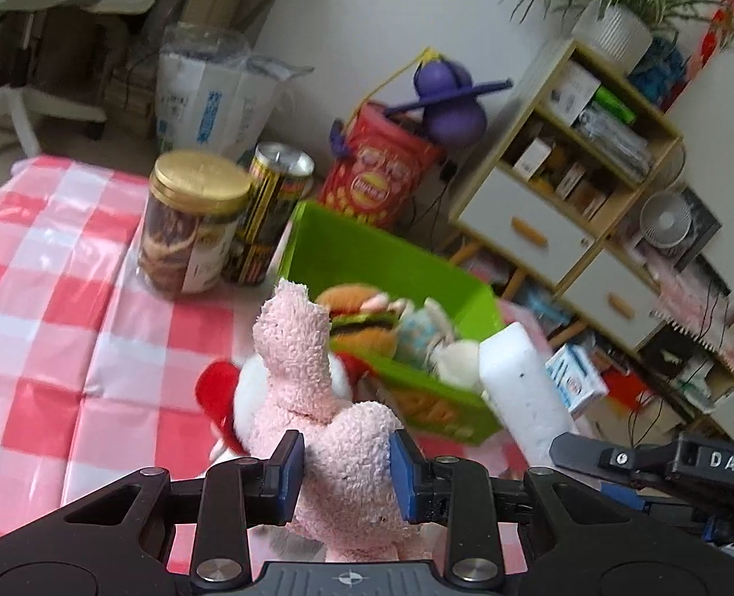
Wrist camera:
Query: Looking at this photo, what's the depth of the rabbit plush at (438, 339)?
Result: It's roughly 0.390 metres from the lens.
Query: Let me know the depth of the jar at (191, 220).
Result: I'd estimate 0.307 metres.
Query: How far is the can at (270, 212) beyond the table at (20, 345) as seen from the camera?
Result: Around 0.119 metres deeper.
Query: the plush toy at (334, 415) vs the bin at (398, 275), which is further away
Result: It would be the bin.
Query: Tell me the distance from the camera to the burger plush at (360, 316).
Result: Roughly 0.340 metres from the viewpoint.
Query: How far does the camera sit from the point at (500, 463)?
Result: Somewhere near 0.396 metres.
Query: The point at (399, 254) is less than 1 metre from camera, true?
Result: yes
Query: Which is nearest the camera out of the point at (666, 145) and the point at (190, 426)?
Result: That's the point at (190, 426).
